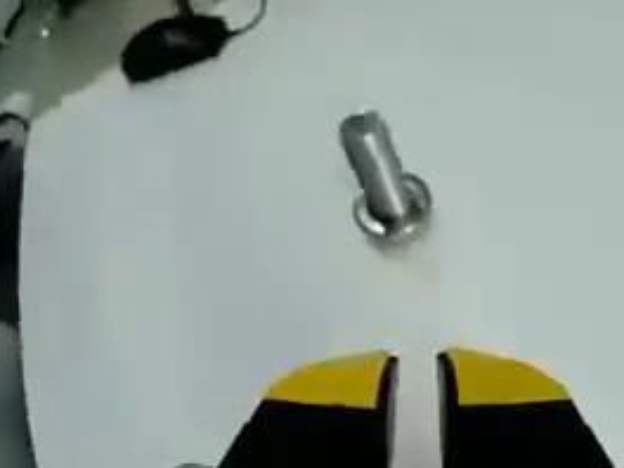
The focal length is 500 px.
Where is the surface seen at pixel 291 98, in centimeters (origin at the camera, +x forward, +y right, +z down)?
(33.0, -1.5, -9.1)

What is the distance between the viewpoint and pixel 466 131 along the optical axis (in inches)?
10.16

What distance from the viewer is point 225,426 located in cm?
21.0

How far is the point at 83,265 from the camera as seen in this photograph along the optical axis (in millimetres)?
305

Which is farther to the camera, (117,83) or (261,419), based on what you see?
(117,83)

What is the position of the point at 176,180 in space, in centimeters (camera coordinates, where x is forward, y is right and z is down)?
(32.0, -9.0, -3.2)

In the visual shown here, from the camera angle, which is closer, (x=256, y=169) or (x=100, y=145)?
(x=256, y=169)

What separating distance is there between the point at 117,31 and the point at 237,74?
8.215 ft

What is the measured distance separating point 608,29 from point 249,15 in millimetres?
314

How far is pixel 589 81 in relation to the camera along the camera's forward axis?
244 millimetres

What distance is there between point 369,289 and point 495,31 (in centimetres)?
19.9

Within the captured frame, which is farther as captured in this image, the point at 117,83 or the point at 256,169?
the point at 117,83

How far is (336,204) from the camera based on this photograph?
261 mm

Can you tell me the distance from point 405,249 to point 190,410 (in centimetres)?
12.7

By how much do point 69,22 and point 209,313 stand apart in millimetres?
3392

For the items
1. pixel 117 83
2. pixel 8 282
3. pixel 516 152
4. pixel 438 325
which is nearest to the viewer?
pixel 438 325

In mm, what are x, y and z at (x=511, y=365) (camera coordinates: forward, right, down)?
(98, 41, 29)

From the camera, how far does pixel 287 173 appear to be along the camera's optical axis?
0.944 ft

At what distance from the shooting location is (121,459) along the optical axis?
0.216m

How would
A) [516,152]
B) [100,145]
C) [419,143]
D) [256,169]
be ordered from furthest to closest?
[100,145] > [256,169] > [419,143] > [516,152]

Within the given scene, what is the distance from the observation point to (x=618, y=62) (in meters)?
0.244

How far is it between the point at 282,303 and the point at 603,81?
214 mm

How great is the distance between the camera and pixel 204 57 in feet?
1.323
